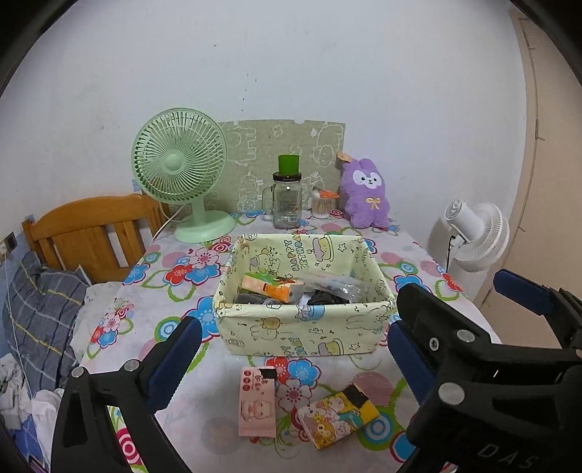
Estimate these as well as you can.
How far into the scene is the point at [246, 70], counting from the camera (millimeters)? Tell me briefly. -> The depth of the point at [246, 70] is 460 millimeters.
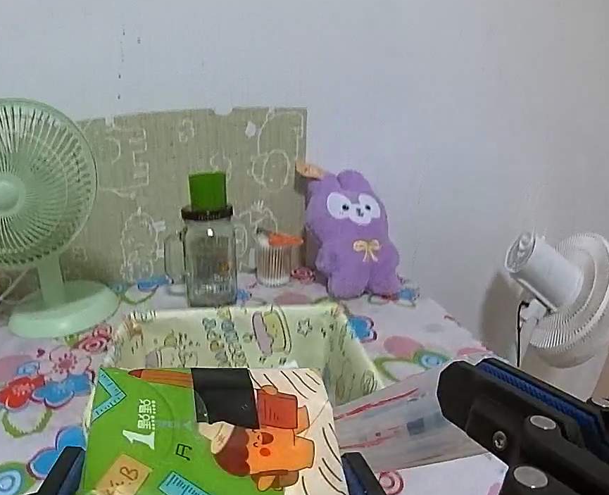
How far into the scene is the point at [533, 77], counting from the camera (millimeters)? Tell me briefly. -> The depth of the point at [533, 77] is 835 millimeters.
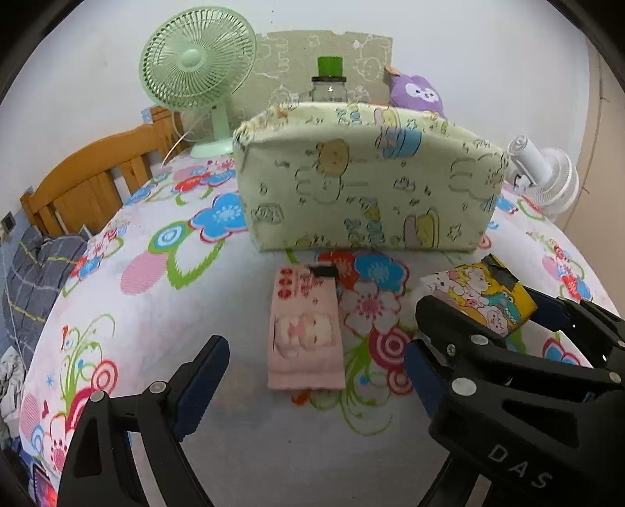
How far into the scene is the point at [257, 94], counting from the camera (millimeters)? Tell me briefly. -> The depth of the point at [257, 94] is 472 millimeters.
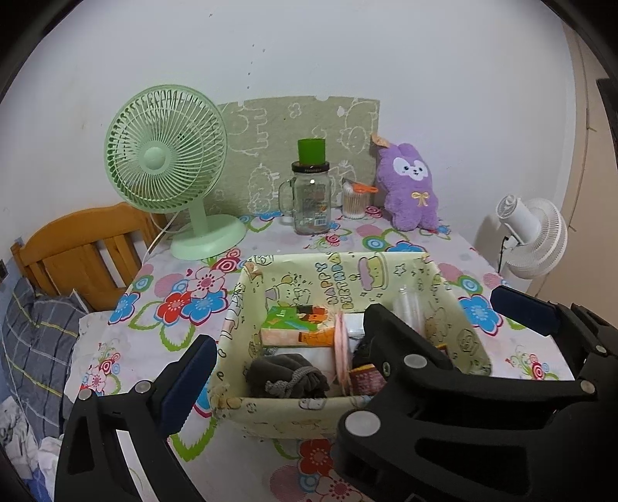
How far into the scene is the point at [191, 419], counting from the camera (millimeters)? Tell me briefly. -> The depth of the point at [191, 419] is 187 millimeters.
